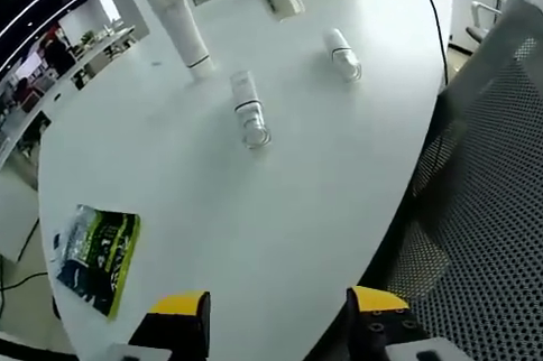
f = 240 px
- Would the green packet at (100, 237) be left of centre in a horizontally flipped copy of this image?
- no
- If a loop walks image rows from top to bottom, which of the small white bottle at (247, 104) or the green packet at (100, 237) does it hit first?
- the small white bottle
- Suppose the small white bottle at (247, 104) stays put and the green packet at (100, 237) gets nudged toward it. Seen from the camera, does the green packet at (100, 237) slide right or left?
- right
